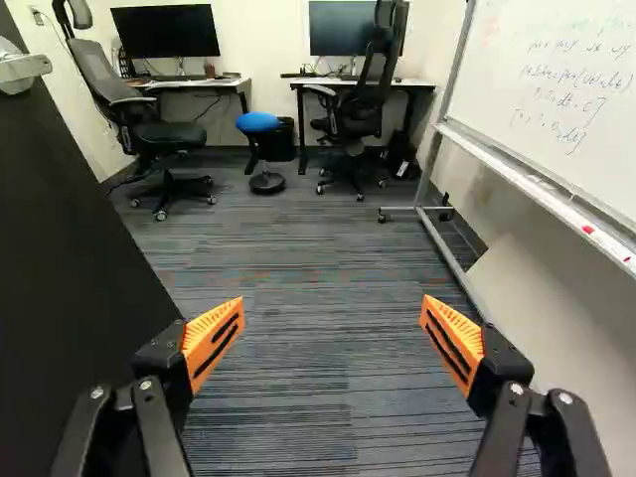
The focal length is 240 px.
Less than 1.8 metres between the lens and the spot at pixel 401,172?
No.

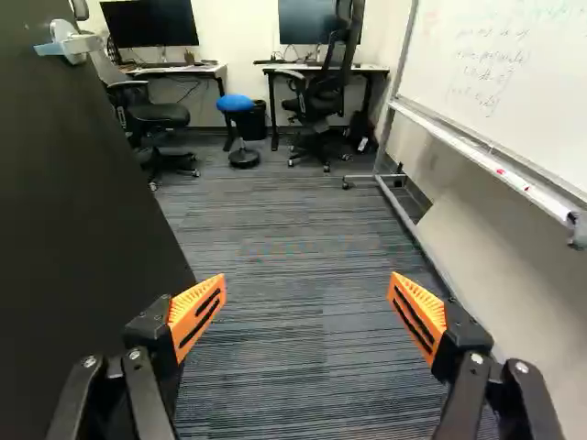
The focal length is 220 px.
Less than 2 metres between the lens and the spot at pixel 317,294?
Yes.

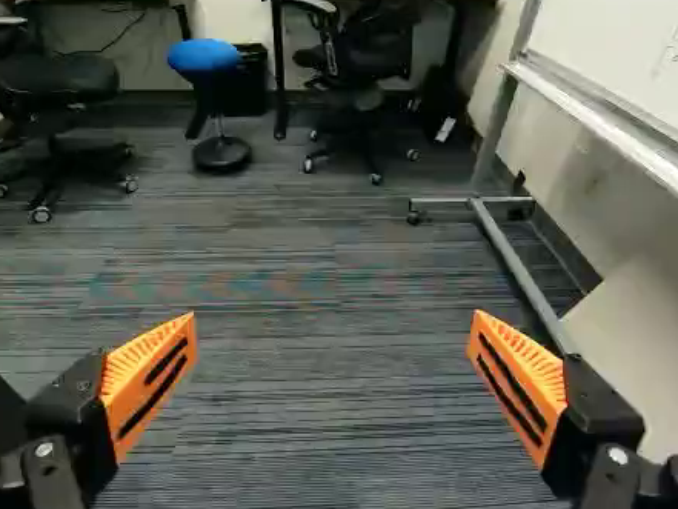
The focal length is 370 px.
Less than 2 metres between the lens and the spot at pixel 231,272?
Yes.

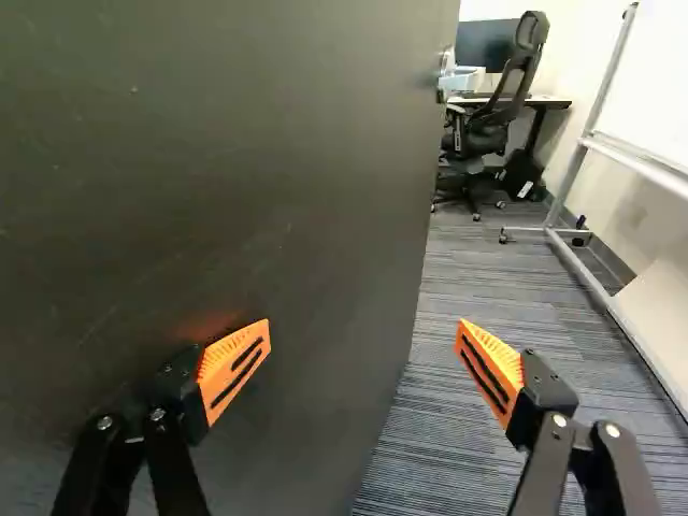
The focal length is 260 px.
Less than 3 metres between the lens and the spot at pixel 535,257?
Yes.

